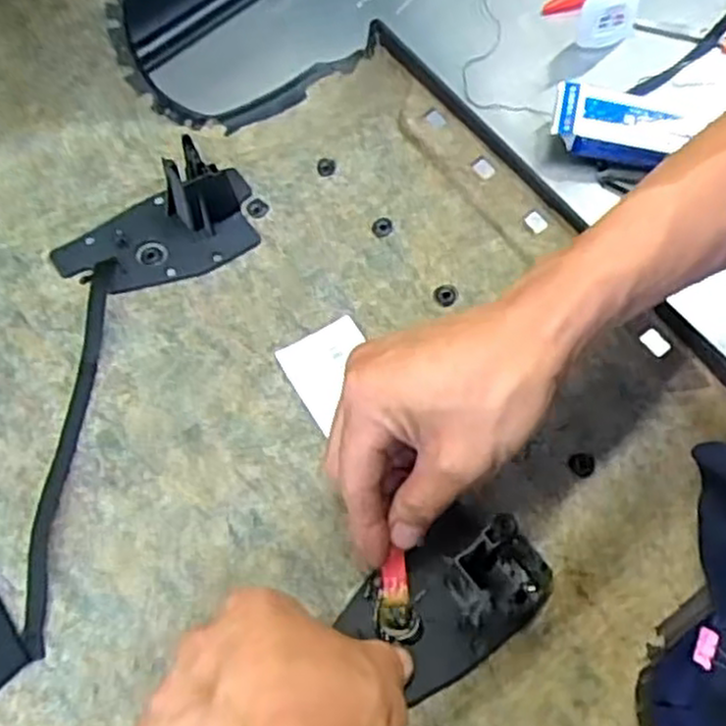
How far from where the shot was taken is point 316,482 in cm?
40.5

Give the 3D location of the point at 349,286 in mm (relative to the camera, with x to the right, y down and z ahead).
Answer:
(-8, -45, 458)

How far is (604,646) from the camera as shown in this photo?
387 millimetres

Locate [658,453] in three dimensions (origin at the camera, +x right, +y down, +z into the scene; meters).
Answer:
(0.155, 0.047, 0.404)

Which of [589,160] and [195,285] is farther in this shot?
[589,160]

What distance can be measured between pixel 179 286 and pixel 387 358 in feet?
0.565

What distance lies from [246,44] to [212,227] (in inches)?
7.01

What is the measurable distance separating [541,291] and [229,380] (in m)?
0.183

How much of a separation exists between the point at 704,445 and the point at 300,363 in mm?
219

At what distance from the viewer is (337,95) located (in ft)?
1.784

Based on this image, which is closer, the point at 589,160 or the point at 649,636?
the point at 649,636

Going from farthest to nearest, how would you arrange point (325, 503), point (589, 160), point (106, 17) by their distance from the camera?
point (589, 160)
point (106, 17)
point (325, 503)

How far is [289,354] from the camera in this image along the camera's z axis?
44.5 cm

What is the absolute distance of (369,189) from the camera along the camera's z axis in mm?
482

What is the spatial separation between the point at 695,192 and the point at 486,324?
10.1 centimetres

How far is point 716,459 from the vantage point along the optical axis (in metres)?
0.380

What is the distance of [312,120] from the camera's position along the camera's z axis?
53.9 centimetres

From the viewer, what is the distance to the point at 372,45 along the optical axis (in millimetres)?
517

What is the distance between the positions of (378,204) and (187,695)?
0.304m

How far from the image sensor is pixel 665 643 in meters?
0.390

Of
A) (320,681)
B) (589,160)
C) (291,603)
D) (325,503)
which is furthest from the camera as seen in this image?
(589,160)

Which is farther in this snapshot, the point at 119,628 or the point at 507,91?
the point at 507,91

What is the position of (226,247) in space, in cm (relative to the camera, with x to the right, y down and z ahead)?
(-8.3, -7.0, 46.9)
